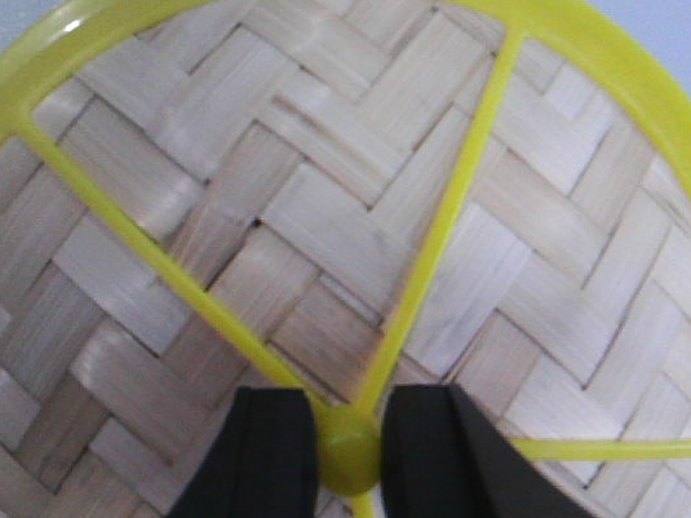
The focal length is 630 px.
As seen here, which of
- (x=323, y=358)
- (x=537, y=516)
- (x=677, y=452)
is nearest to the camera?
(x=537, y=516)

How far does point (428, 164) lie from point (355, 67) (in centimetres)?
2.6

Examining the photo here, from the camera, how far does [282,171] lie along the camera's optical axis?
13.4cm

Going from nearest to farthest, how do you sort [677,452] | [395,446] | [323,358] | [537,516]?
[537,516] < [395,446] < [323,358] < [677,452]

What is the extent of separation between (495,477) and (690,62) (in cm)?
13.8

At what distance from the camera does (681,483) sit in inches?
6.02

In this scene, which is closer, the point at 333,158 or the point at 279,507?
the point at 279,507

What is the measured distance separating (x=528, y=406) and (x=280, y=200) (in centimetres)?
6.9

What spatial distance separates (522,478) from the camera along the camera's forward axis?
8.7cm

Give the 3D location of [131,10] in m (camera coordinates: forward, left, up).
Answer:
(0.140, 0.047, 0.054)

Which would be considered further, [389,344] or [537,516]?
[389,344]

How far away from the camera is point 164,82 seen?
138mm

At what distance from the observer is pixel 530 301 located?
13.8 cm

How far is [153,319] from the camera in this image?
132 mm

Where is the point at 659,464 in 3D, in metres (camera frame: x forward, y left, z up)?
(0.149, -0.073, -0.048)

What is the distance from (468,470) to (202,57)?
0.327 feet

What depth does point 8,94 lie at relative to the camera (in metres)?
0.139

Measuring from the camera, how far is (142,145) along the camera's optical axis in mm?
136

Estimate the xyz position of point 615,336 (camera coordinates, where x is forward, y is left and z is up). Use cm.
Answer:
(14.3, -6.0, -1.7)

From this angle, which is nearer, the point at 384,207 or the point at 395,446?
the point at 395,446

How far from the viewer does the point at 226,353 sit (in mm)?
131

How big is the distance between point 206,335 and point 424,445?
5.3cm
